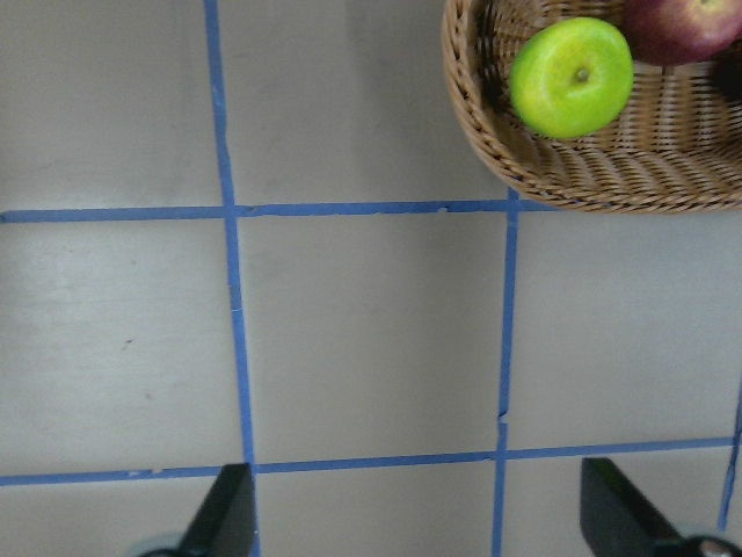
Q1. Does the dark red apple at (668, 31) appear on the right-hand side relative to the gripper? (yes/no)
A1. yes

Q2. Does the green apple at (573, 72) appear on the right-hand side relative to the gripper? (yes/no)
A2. yes

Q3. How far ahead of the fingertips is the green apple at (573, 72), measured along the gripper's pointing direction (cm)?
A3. 21.4 centimeters

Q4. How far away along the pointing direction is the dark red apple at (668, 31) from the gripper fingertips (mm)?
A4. 230 millimeters

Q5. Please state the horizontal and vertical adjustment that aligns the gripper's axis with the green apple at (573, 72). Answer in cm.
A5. 11.8 centimeters to the right / 17.0 centimeters up

